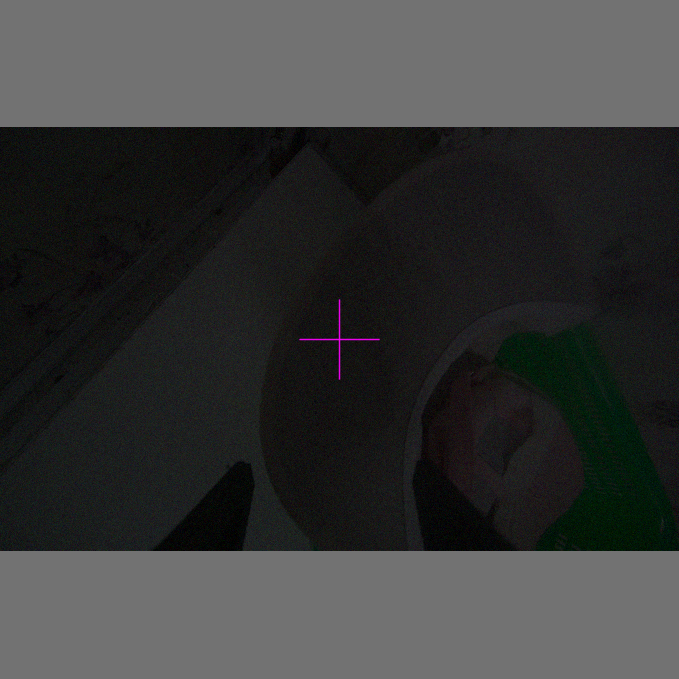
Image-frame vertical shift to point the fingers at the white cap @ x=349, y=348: Up.
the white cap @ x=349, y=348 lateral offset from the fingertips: Right 0.6 centimeters.
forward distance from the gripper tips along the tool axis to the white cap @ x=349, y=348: 2.4 centimeters.
